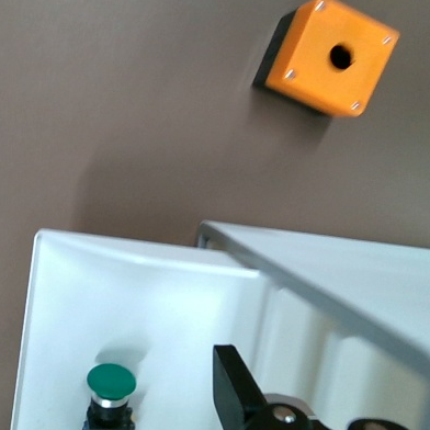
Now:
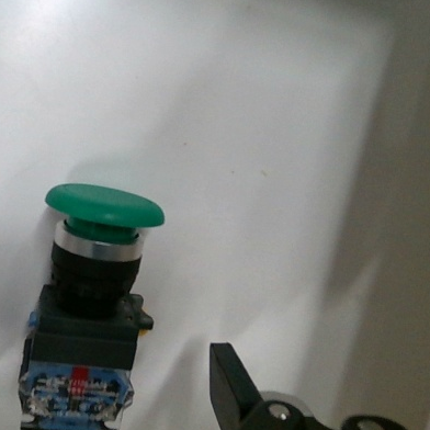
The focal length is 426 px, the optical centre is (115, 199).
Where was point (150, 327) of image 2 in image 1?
[134, 428]
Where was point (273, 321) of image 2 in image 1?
[197, 410]
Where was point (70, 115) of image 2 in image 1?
[92, 334]
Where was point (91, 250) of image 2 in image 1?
[106, 404]
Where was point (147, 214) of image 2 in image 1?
[127, 389]
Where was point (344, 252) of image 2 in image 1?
hidden
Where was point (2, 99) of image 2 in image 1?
[63, 332]
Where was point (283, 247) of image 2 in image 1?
[197, 377]
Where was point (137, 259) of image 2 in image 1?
[125, 403]
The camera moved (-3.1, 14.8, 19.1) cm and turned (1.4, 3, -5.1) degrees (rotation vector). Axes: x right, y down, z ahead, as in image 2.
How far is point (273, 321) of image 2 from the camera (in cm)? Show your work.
In image 1: (197, 410)
Lens distortion: small
With the camera's turn undone = (197, 410) rotated by (-1.4, -3, 5.1) degrees = (155, 427)
Parallax in x = 155 − 273 = -118 px
Pixels from centre = 155 − 115 = 40 px
Depth = (focal length × move right − pixels from centre × move ahead) / parallax = (426 × (-3.1) − 40 × 19.1) / (-118) = (-1320.6 − 764) / (-118) = -2084.6 / (-118) = 17.7 cm
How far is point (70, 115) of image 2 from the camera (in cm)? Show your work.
In image 1: (92, 334)
Lens distortion: small
With the camera's turn undone = (92, 334) rotated by (-1.4, -3, 5.1) degrees = (57, 343)
Parallax in y = 343 − 115 = 228 px
Pixels from centre = 343 − 199 = 144 px
Depth = (focal length × move down − pixels from centre × move ahead) / parallax = (426 × 14.8 − 144 × 19.1) / 228 = (6304.8 − 2750.4) / 228 = 3554.4 / 228 = 15.6 cm
